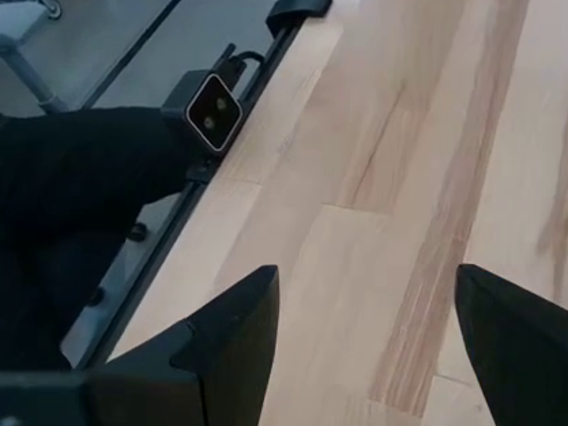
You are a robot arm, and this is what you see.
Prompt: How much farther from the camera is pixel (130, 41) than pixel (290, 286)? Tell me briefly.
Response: by 201.8 cm

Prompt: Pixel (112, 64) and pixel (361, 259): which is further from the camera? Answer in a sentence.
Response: The more distant is pixel (112, 64).

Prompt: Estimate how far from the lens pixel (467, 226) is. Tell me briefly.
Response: Roughly 23.4 cm.

